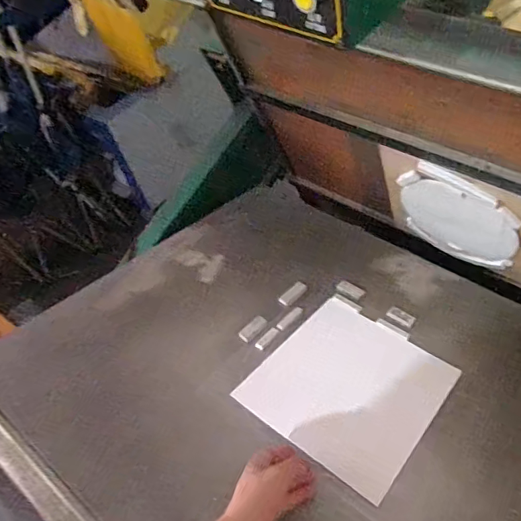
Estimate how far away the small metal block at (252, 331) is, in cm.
78.1
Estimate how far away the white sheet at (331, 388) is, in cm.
71.0
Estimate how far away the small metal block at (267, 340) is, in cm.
76.8
